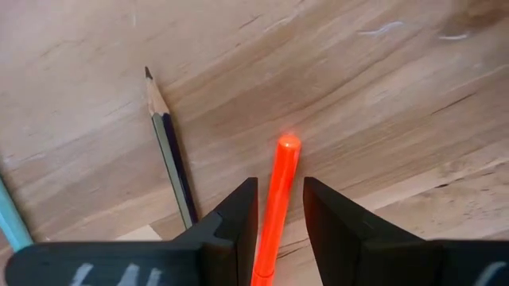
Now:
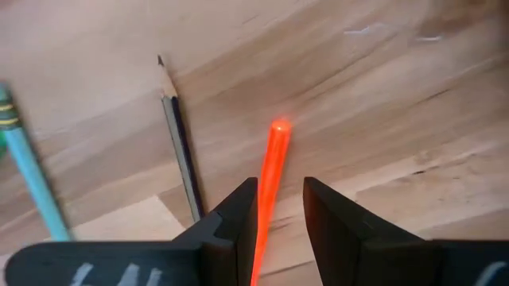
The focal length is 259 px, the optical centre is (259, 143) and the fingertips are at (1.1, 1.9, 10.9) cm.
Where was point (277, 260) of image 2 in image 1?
out of view
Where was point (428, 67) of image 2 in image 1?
[453, 69]
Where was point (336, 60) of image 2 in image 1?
[348, 65]
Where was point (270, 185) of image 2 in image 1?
[278, 206]
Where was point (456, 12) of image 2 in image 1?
[485, 5]
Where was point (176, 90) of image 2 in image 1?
[168, 105]
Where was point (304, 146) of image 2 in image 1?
[313, 163]
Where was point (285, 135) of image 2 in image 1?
[295, 151]
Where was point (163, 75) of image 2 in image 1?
[152, 90]
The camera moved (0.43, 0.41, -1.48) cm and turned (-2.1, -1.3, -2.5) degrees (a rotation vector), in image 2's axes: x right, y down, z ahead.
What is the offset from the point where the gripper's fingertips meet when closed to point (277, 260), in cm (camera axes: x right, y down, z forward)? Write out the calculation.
In image 1: out of view, so can't triangulate
Depth by eye ≈ 17.2 cm
Right of the camera = (x − centre x) × depth ÷ focal length = (277 − 259) × 17.2 ÷ 259 = 1.2 cm
Down from the camera = (y − centre y) × depth ÷ focal length = (260 − 143) × 17.2 ÷ 259 = 7.8 cm
Offset = (right, down, depth) − fingertips = (1.2, 7.8, 17.2) − (1.1, 1.9, 10.9) = (0.1, 5.9, 6.3) cm
Between the fingers? no
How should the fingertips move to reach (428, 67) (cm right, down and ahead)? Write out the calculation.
In image 1: (453, 69)
Lens distortion: small
Corrected for the turn = (453, 69) rotated by (2.1, 1.3, 2.5) degrees = (468, 66)
Parallax in x = 468 − 428 = 40 px
Pixels from centre = 468 − 259 = 209 px
Depth = (focal length × move right − pixels from centre × move ahead) ÷ parallax = (259 × 0.43 − 209 × (-1.48)) ÷ 40 = (111.37 − (-309.32)) ÷ 40 = 420.69 ÷ 40 = 10.5 cm
Right of the camera = (x − centre x) × depth ÷ focal length = (428 − 259) × 10.5 ÷ 259 = 6.9 cm
Down from the camera = (y − centre y) × depth ÷ focal length = (67 − 143) × 10.5 ÷ 259 = -3.1 cm
Offset = (right, down, depth) − fingertips = (6.9, -3.1, 10.5) − (1.1, 1.9, 10.9) = (5.8, -5.0, -0.4) cm
Between the fingers? no
